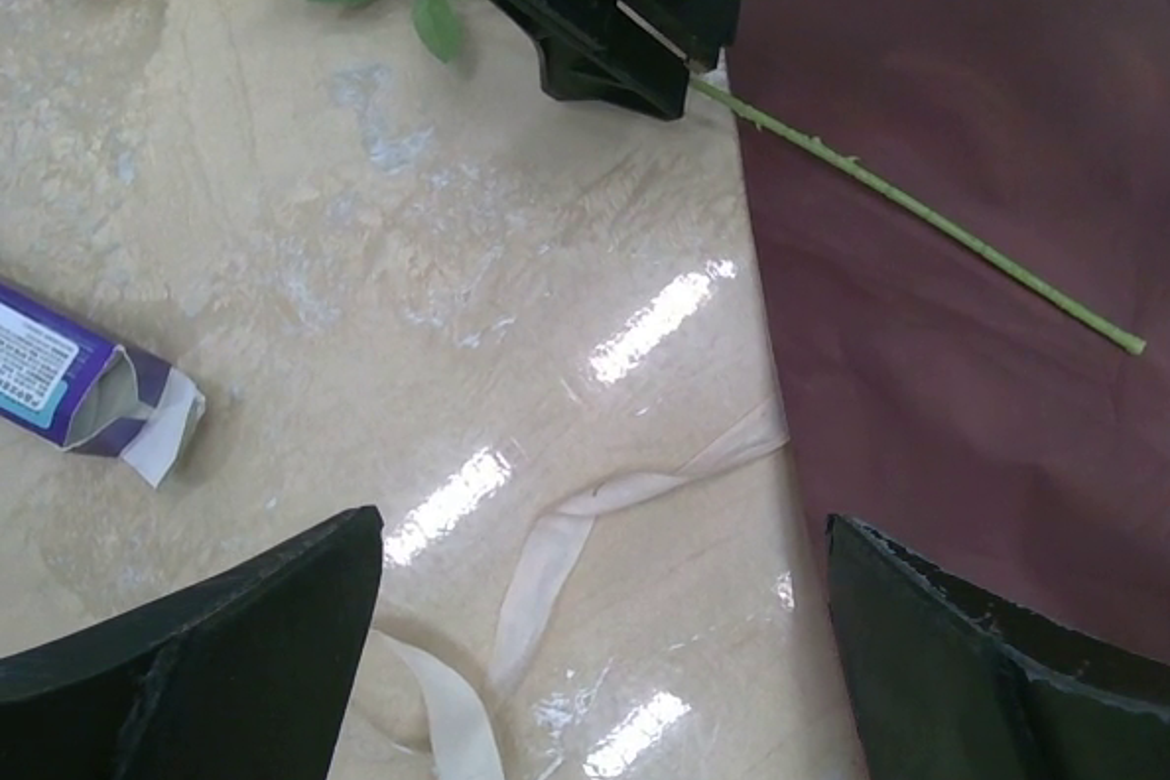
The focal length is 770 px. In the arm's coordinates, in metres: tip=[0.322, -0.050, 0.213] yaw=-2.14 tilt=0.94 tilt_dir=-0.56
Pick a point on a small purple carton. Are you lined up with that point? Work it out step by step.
Small purple carton: pixel (93, 394)
Going straight down, the gripper lands at: (624, 501)
Offset right in the image ≈ -0.210 m
Offset up in the image ≈ 0.043 m
Image right, in the arm's axes = (cos(yaw), sin(yaw)) = (cos(-2.14), sin(-2.14)) = (-0.539, -0.842)
Image up, in the arm's axes = (-sin(yaw), cos(yaw)) = (0.842, -0.539)
Move = offset right × image right + offset up × image up = -0.210 × (-0.539, -0.842) + 0.043 × (0.842, -0.539) = (0.149, 0.154) m
New position = tip + move = (0.322, -0.050) + (0.149, 0.154) = (0.471, 0.104) m
Distance to move = √(0.149² + 0.154²) = 0.214 m
Lined up (within 0.02 m)? 0.214 ≥ 0.02, so no
